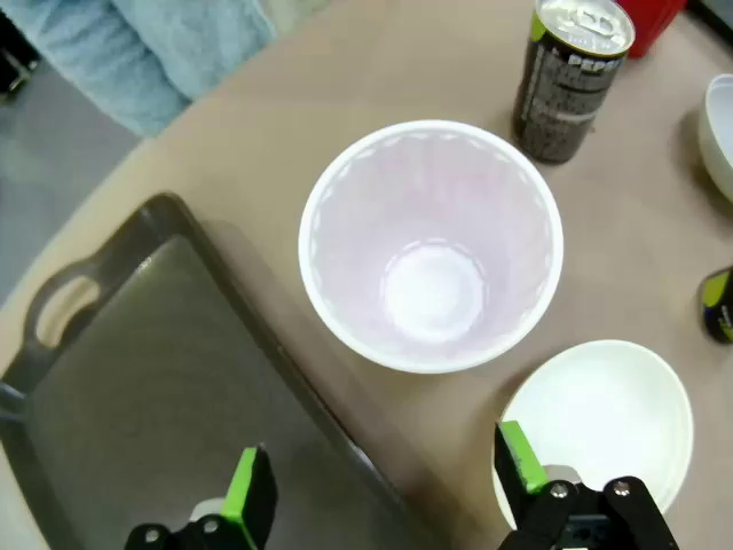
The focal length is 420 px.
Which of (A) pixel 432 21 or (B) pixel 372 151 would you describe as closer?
(B) pixel 372 151

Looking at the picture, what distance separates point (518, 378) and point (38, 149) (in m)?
2.189

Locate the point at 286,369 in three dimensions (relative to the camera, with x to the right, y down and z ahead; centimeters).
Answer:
(-4.7, 5.3, 24.2)

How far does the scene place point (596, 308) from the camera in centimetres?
22.6

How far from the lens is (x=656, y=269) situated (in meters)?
0.224

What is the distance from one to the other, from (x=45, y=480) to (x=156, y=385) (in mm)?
170

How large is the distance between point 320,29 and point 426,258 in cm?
22.2

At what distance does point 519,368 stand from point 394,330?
0.076 metres

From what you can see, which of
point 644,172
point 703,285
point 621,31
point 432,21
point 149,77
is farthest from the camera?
point 149,77

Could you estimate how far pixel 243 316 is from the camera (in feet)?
0.834

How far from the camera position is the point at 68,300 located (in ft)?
0.920

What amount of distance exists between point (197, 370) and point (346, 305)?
0.465 feet

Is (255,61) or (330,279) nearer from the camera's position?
(330,279)

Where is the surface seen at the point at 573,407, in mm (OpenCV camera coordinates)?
(109, 67, 194)

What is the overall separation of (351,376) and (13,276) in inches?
73.97

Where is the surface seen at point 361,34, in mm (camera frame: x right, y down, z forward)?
(-4, -201, 299)

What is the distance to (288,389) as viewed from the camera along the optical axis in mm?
242

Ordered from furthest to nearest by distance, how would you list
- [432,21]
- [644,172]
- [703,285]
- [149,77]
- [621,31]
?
[149,77]
[432,21]
[644,172]
[703,285]
[621,31]

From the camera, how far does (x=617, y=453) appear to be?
0.617 ft

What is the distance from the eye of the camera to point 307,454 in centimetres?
23.2

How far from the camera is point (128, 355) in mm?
266

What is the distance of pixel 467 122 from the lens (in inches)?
10.45

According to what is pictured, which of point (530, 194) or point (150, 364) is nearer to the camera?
point (530, 194)
